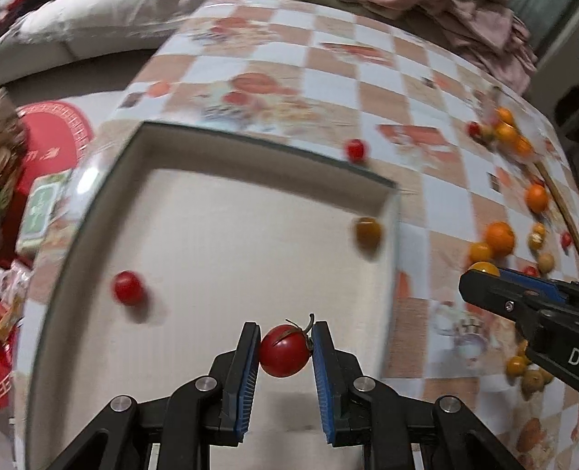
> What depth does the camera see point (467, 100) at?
The distance between the lens and point (467, 100) is 344 millimeters.
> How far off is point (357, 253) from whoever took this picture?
Point (357, 253) sits 207 millimeters from the camera.
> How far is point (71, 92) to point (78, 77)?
The distance of point (71, 92) from point (78, 77) is about 115 millimeters.
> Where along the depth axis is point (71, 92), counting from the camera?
The photo places point (71, 92) at a depth of 940 millimeters.
